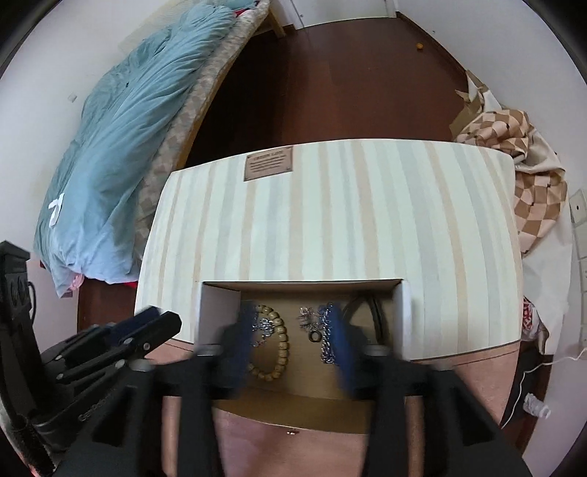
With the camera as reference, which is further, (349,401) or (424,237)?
(424,237)

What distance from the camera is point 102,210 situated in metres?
0.31

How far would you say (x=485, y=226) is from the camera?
0.595 feet

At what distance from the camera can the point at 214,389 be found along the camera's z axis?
0.07 meters

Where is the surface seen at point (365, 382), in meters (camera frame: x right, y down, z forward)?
(0.027, 0.048, 0.069)

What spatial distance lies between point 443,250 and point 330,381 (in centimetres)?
17.6

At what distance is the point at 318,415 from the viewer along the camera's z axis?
0.16 metres

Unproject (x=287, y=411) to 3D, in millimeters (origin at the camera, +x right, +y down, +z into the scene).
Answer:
(-4, 144, 163)

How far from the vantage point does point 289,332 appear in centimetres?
22.7

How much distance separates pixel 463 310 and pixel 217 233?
31.3 centimetres

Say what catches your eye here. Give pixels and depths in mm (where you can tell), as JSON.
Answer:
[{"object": "small dark ring", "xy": [314, 336]}, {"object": "striped cream table", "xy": [330, 212], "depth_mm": 250}, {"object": "black band", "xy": [374, 312]}, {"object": "brown label", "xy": [268, 167], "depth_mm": 299}, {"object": "open cardboard box", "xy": [219, 304], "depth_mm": 220}, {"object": "blue duvet", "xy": [121, 154], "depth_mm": 331}]

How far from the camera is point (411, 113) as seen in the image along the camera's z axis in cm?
73.2

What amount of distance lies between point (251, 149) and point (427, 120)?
0.80 metres

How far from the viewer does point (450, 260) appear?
19.0 cm

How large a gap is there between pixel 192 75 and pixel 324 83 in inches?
29.14

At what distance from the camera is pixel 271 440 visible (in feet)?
0.65

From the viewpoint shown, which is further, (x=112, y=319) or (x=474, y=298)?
(x=112, y=319)

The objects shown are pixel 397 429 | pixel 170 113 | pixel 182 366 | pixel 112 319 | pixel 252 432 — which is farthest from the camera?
pixel 112 319
